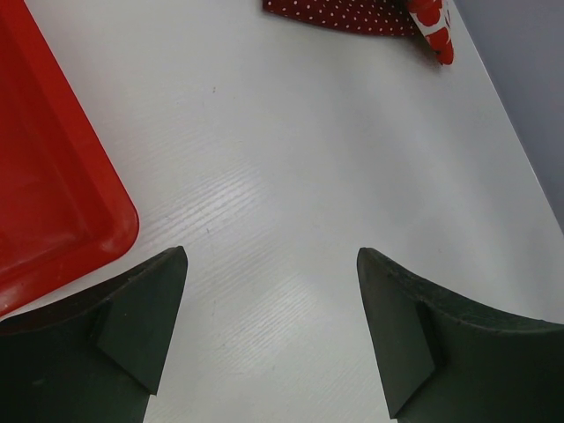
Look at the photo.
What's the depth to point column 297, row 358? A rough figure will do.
Point column 297, row 358 sits about 0.30 meters away.
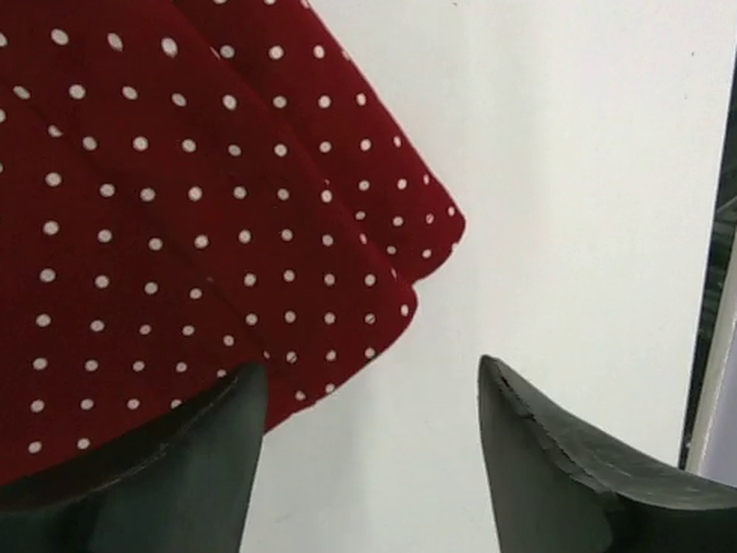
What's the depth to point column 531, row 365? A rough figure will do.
Point column 531, row 365 sits about 0.27 meters away.
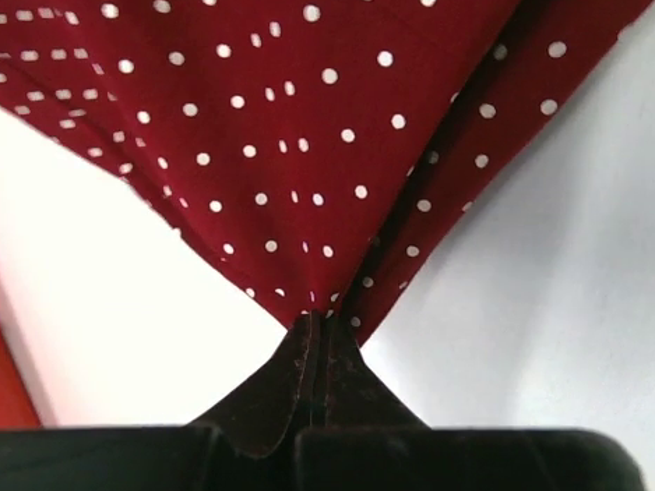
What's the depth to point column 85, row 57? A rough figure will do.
Point column 85, row 57 sits about 0.17 meters away.
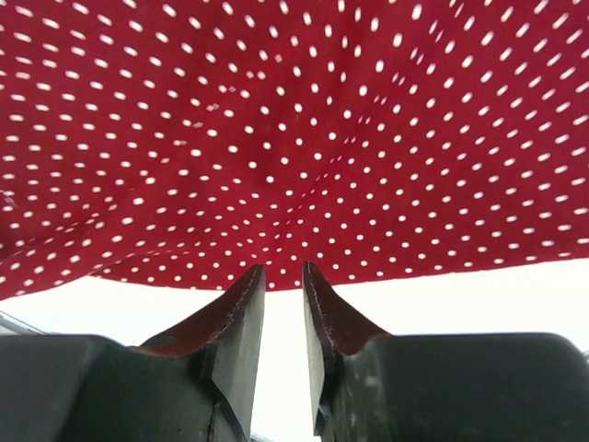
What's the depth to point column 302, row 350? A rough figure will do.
Point column 302, row 350 sits about 0.29 meters away.
